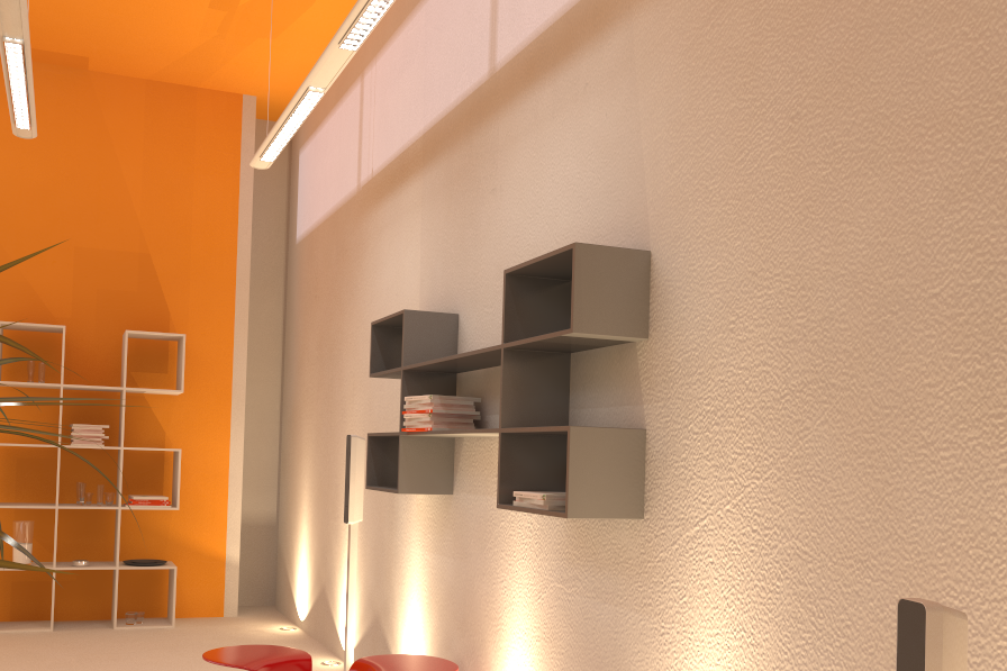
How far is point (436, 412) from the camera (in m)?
4.067
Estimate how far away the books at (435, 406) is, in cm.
408.6
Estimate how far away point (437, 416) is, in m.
4.071
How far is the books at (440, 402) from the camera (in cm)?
407.8
